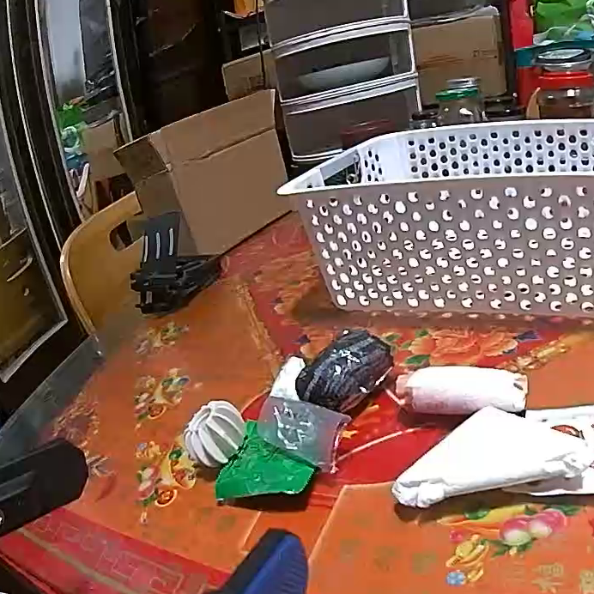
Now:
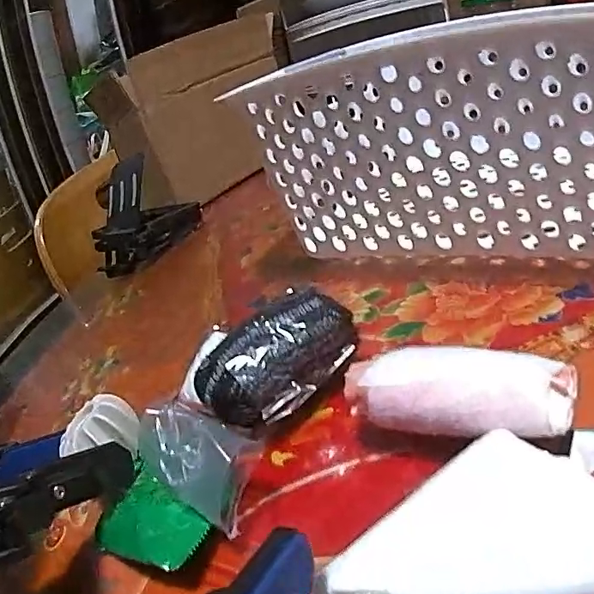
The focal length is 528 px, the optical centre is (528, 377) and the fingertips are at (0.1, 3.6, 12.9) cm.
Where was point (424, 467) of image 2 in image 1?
[445, 430]
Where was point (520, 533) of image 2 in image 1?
[503, 447]
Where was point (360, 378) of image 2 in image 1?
[406, 383]
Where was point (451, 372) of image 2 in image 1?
[458, 378]
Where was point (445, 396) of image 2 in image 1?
[457, 391]
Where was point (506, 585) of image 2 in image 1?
[498, 474]
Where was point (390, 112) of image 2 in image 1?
[412, 221]
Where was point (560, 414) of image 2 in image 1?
[519, 399]
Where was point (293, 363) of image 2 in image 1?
[359, 376]
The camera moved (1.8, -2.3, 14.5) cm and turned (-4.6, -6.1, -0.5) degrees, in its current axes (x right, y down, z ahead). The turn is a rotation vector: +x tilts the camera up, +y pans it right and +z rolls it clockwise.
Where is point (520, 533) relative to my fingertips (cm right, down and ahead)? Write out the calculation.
Match in image 1: (503, 447)
Lens distortion: small
Without the rotation = (503, 447) rotated by (4.6, 6.1, 0.5) degrees = (559, 404)
Parallax in y = 404 − 533 = -129 px
Pixels from centre = 404 − 377 = 27 px
Depth = (focal length × move down − pixels from centre × move ahead) ÷ parallax = (528 × (-2.3) − 27 × 14.5) ÷ (-129) = (-1214.4 − 391.5) ÷ (-129) = -1605.9 ÷ (-129) = 12.4 cm
Right of the camera = (x − centre x) × depth ÷ focal length = (520 − 528) × 12.4 ÷ 528 = -0.2 cm
Down from the camera = (y − centre y) × depth ÷ focal length = (533 − 377) × 12.4 ÷ 528 = 3.7 cm
Offset = (right, down, depth) − fingertips = (-0.2, 3.7, 12.4) − (0.1, 3.6, 12.9) = (-0.3, 0.1, -0.5) cm
Between the fingers? yes
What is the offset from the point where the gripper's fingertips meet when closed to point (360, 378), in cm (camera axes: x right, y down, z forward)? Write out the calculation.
Match in image 1: (406, 383)
Lens distortion: small
Without the rotation = (406, 383) rotated by (4.6, 6.1, 0.5) degrees = (464, 340)
Parallax in x = 464 − 360 = 104 px
Pixels from centre = 464 − 528 = -64 px
Depth = (focal length × move right − pixels from centre × move ahead) ÷ parallax = (528 × 1.8 − (-64) × 14.5) ÷ 104 = (950.4 − (-928)) ÷ 104 = 1878.4 ÷ 104 = 18.1 cm
Right of the camera ≈ -6.0 cm
Down from the camera ≈ 0.1 cm
Offset = (right, down, depth) − fingertips = (-6.0, 0.1, 18.1) − (0.1, 3.6, 12.9) = (-6.1, -3.5, 5.2) cm
Between the fingers? no
